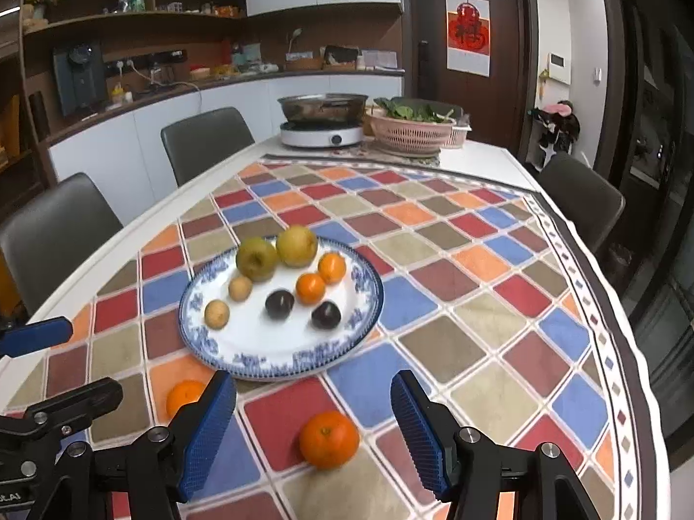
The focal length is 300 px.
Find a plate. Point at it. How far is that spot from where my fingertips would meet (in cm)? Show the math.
Where the fingertips would meet: pixel (315, 377), depth ≈ 12.9 cm
Plate: pixel (255, 346), depth ≈ 27.4 cm
Forward = object depth − fingertip depth = 27.4 − 12.9 = 14.5 cm
Right of the fingertips ≈ -5.5 cm
Down from the fingertips ≈ 1.2 cm
Distance = √(forward² + right² + down²) = √(14.5² + (-5.5)² + 1.2²) = 15.6 cm
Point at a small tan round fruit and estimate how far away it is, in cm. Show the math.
Pixel: (217, 313)
Edges: (217, 299), (217, 329)
Span in the image = 329 − 299 = 30 px
Real span ≈ 2.9 cm
Depth = focal length × real span / span in the image = 300 × 2.9 / 30 = 29.0 cm
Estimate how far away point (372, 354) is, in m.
0.264
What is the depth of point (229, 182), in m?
0.618
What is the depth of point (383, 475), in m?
0.182
